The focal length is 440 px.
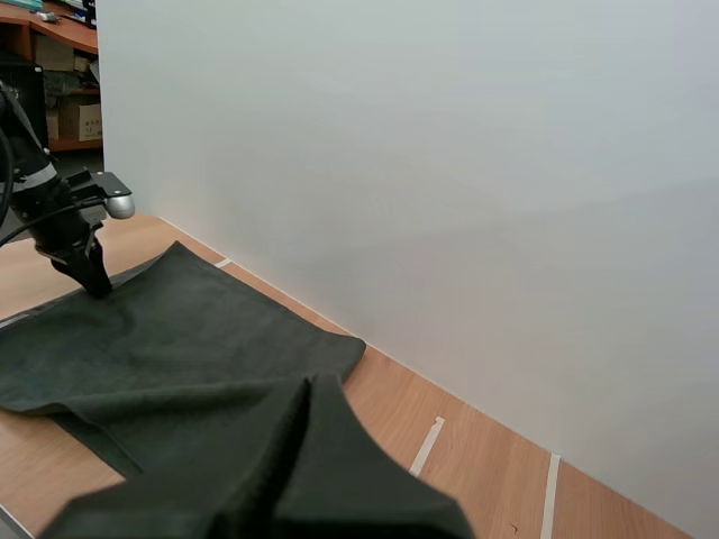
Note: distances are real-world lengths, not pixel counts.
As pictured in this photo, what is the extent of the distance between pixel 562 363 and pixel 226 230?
57.0 centimetres

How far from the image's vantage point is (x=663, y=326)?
494 mm

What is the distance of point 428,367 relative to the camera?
0.666 meters

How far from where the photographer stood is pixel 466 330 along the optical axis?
61.2 centimetres

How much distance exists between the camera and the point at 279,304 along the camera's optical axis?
71.1 cm

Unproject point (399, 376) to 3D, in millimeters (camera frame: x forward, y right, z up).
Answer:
(660, 53, -157)

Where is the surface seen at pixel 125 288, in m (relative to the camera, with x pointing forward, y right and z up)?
(0.630, -0.348, -0.021)

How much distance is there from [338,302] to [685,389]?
472mm

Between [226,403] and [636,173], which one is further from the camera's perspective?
[226,403]

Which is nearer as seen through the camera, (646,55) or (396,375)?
(646,55)

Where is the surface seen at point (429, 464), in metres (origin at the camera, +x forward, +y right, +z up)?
(0.540, 0.082, -0.238)

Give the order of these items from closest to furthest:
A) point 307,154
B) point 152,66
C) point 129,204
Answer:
point 129,204, point 307,154, point 152,66

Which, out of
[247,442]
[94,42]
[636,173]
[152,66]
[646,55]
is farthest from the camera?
[94,42]

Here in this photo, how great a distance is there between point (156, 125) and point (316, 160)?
32.8 centimetres

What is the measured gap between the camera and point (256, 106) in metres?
0.640

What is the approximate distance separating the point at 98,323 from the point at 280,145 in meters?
0.350

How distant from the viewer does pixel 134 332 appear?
0.570 meters

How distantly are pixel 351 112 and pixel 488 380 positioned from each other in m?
0.419

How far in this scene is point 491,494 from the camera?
0.528 m

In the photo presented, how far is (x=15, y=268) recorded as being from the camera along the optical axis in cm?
60.3

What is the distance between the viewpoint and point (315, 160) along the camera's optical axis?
627mm

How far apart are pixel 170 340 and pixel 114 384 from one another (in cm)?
9.4

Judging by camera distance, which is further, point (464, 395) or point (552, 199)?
point (464, 395)
